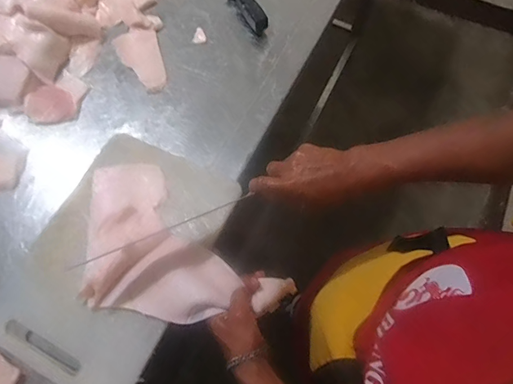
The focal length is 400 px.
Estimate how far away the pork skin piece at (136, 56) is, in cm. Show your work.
Edges: (131, 28), (157, 91)
Real size ≈ 12.3 cm
Size in the image = √((157 - 131)² + (91 - 28)²) = 68 px
Depth = focal length × real size / size in the image = 400 × 12.3 / 68 = 72.4 cm
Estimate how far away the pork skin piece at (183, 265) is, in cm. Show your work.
Edges: (79, 291), (296, 291)
Real size ≈ 30.1 cm
Size in the image = 296 - 79 = 217 px
Depth = focal length × real size / size in the image = 400 × 30.1 / 217 = 55.5 cm
